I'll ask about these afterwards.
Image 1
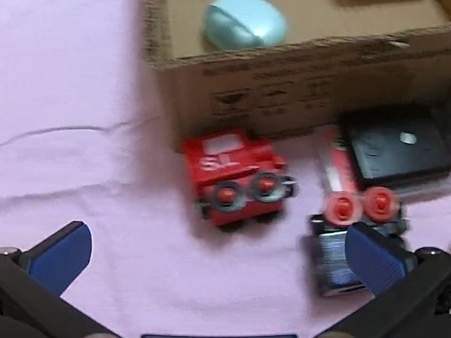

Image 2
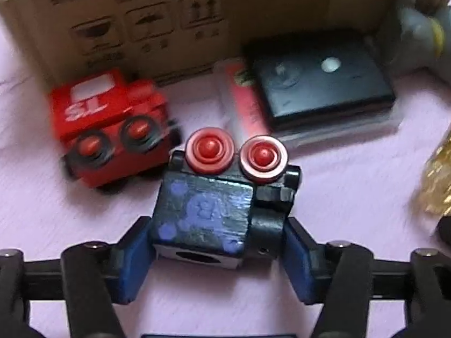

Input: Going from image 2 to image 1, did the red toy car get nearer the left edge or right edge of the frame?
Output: Right edge
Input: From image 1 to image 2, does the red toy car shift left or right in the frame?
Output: Left
